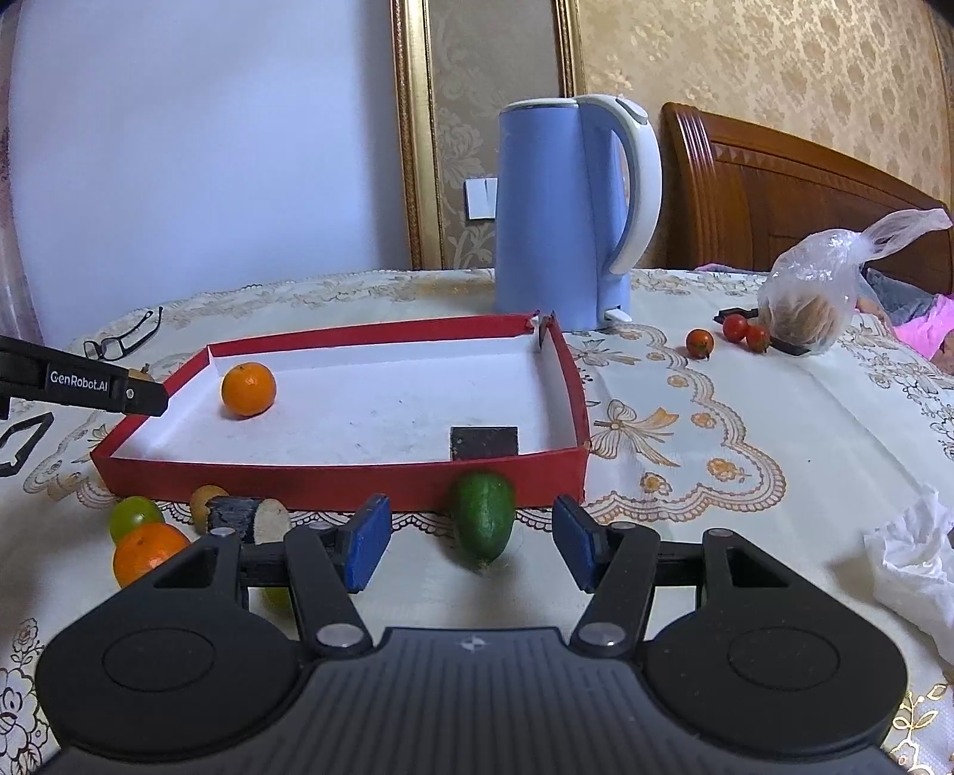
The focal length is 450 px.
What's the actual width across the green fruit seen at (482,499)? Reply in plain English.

That'd be about 2.7 cm.

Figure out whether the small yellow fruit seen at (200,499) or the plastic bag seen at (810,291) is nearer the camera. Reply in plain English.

The small yellow fruit is closer to the camera.

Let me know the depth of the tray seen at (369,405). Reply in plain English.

It's 32.1 cm away.

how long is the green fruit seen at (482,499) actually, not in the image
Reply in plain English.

My estimate is 4.3 cm.

